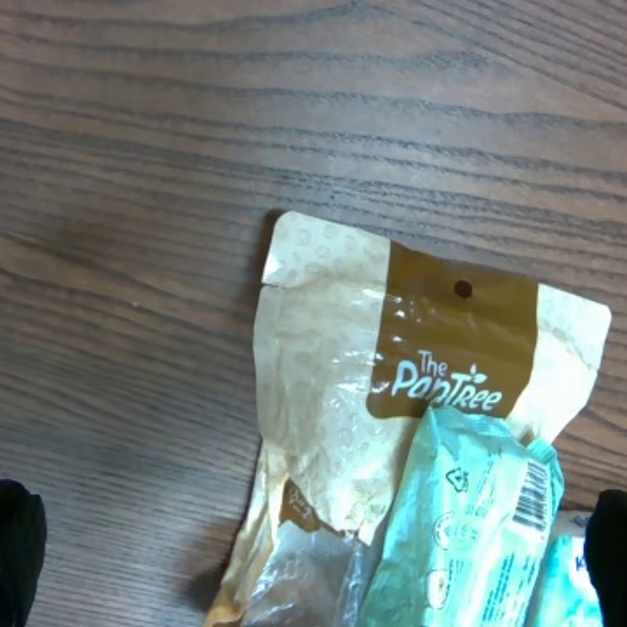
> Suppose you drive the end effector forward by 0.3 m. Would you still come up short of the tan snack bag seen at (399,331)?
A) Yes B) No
B
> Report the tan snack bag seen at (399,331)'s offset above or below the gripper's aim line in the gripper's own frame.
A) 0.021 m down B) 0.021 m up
A
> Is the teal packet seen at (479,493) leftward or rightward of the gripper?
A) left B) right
B
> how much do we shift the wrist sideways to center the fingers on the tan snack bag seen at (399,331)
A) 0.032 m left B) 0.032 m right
B
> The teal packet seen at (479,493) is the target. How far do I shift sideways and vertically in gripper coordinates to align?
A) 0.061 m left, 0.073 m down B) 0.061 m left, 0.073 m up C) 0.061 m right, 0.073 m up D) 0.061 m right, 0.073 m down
D
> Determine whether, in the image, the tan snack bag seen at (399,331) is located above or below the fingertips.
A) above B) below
A
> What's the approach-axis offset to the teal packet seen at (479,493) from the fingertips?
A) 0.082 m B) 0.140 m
A
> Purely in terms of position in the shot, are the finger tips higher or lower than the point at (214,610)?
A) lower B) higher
B
